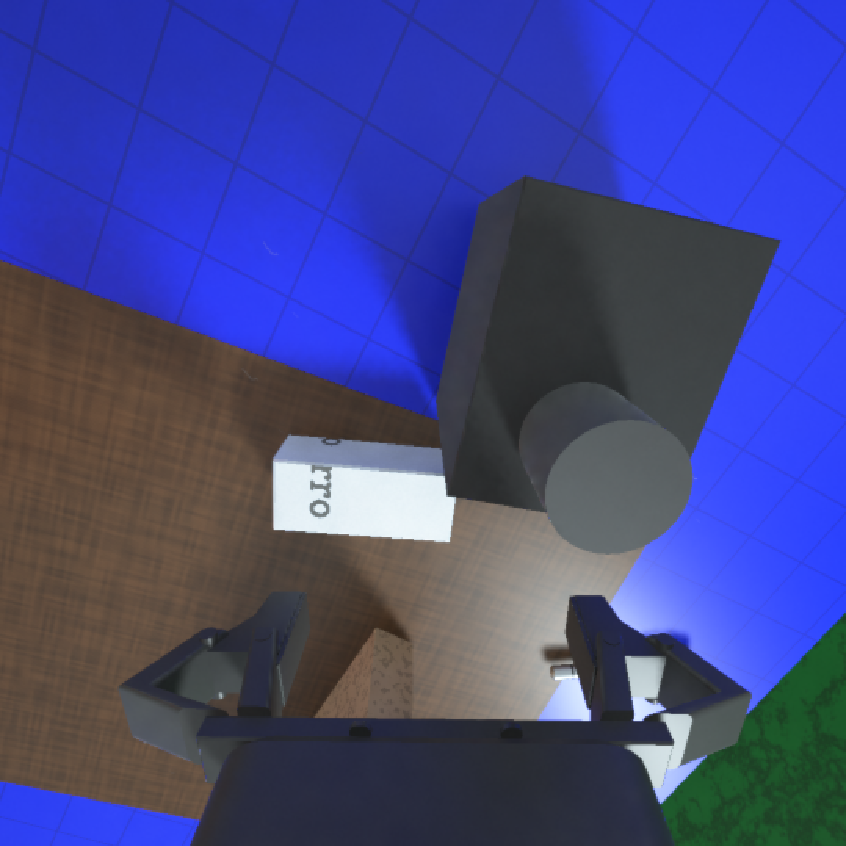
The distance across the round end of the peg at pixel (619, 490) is 2.7 cm.
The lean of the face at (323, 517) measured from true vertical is 90 deg.
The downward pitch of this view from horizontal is 70 deg.
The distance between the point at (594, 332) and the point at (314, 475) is 10.6 cm.
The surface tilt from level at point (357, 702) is 90 deg.
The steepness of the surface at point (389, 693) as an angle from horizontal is 90 deg.
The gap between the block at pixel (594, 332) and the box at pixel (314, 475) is 1.8 cm.
